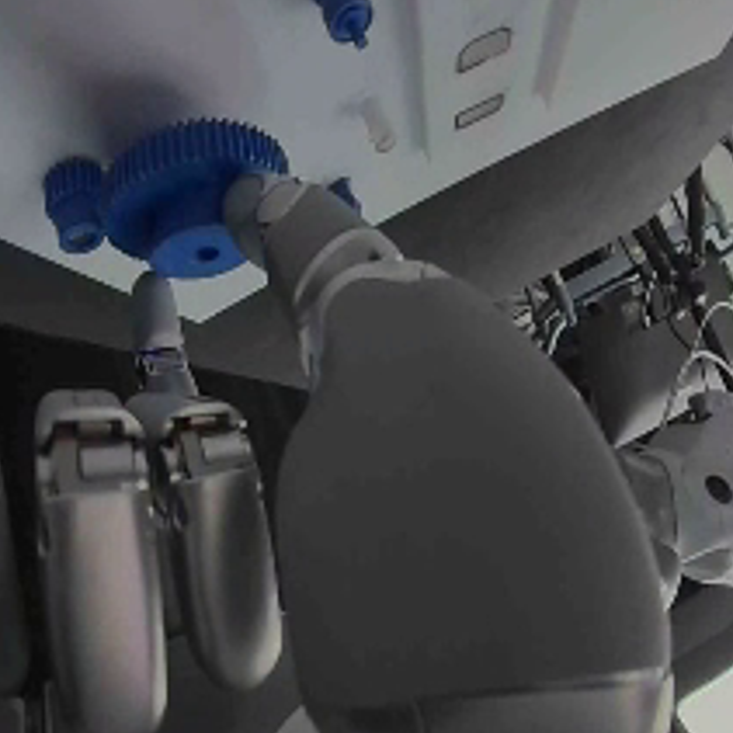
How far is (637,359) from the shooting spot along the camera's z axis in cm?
142.9

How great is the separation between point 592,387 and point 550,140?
1.391 m

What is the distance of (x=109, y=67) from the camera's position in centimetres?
10.4

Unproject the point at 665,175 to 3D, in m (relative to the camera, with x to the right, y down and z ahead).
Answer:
(0.349, -0.168, 0.474)

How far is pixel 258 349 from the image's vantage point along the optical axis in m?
0.378

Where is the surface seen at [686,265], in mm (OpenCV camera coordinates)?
(575, -135, 742)

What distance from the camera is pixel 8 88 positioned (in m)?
0.090

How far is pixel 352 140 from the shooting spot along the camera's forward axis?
18.9 centimetres

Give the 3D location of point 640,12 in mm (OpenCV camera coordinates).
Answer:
(129, -123, 172)

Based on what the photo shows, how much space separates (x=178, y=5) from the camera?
10.0 cm

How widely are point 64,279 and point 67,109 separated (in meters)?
0.088

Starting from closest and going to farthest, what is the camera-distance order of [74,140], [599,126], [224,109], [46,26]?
[46,26] < [74,140] < [224,109] < [599,126]

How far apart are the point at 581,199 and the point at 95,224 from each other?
0.427 m

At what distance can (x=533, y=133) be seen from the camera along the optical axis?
24.9 cm

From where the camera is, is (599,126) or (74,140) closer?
(74,140)

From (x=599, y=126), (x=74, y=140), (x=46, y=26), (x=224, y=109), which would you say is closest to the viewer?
(x=46, y=26)

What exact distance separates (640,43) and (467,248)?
21.6cm

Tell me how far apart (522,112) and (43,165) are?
0.692ft

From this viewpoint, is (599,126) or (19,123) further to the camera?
(599,126)

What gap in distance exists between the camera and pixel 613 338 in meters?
1.509

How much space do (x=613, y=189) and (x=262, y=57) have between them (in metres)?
0.420

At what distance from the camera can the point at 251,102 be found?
0.144 m

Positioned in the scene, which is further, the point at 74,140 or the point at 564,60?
the point at 564,60
